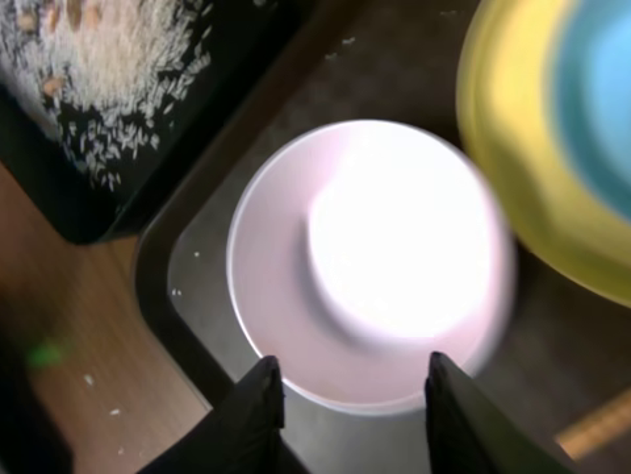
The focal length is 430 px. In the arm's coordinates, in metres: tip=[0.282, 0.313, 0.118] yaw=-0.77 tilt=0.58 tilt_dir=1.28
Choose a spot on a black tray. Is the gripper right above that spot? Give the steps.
Black tray: pixel (93, 215)
Where the gripper would land: (417, 324)
Error right in the image ≈ -0.201 m
Error up in the image ≈ 0.060 m
Image right, in the arm's axes = (cos(yaw), sin(yaw)) = (cos(-0.77), sin(-0.77)) = (0.718, -0.696)
Image up, in the arm's axes = (-sin(yaw), cos(yaw)) = (0.696, 0.718)
Move = error right × image right + error up × image up = -0.201 × (0.718, -0.696) + 0.060 × (0.696, 0.718) = (-0.103, 0.183) m
New position = tip + move = (0.282, 0.313) + (-0.103, 0.183) = (0.179, 0.496) m
Distance to move = √((-0.103)² + 0.183²) = 0.210 m
Lined up (within 0.02 m)? 0.210 ≥ 0.02, so no
